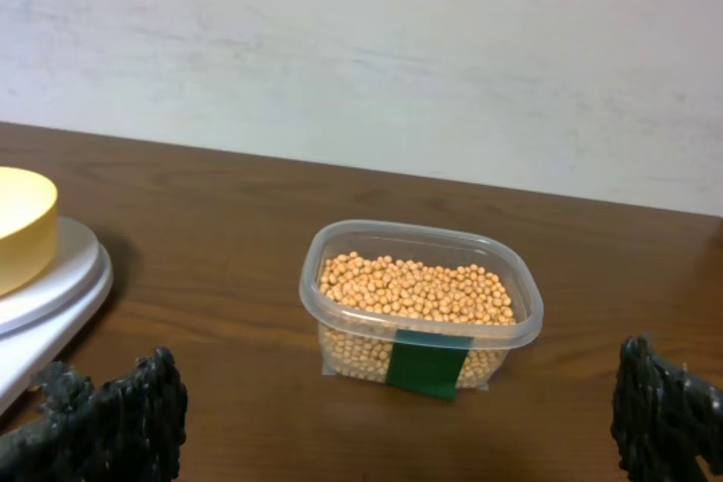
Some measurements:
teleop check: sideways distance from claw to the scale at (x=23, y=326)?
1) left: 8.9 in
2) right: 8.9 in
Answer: 1
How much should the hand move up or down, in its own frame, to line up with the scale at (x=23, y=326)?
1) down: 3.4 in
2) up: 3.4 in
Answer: 1
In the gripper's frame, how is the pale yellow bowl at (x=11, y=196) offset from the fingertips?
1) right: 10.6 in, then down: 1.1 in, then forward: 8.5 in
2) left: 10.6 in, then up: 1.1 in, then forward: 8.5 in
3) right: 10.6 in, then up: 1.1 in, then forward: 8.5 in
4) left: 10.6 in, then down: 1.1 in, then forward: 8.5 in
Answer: 4
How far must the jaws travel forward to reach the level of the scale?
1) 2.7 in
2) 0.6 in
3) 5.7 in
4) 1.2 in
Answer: 3
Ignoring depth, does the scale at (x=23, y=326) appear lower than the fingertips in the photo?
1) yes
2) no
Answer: 2
